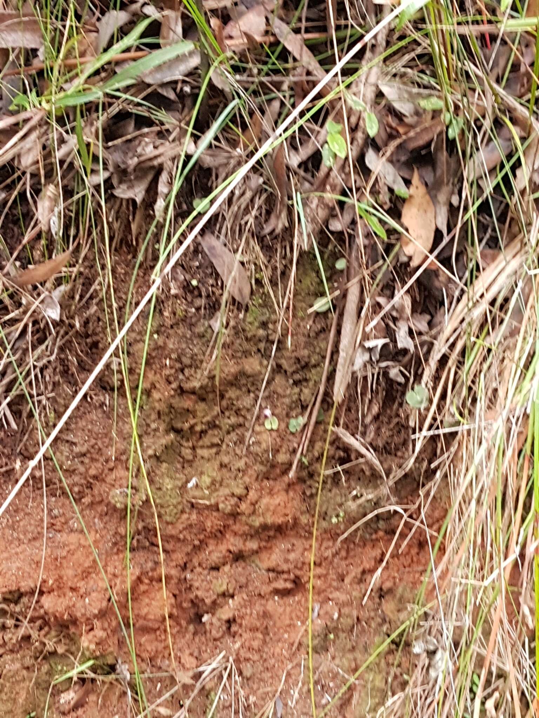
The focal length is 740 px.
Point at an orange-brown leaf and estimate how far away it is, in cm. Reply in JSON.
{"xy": [417, 222], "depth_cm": 53.3}
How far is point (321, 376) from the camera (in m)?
0.549
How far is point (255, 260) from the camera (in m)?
0.536
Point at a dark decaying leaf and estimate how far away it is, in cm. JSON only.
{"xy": [227, 268], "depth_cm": 53.3}
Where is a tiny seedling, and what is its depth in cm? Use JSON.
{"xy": [333, 144], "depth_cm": 51.4}
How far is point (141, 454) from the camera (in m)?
0.538
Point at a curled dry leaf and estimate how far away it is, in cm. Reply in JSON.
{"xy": [348, 332], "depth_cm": 54.2}
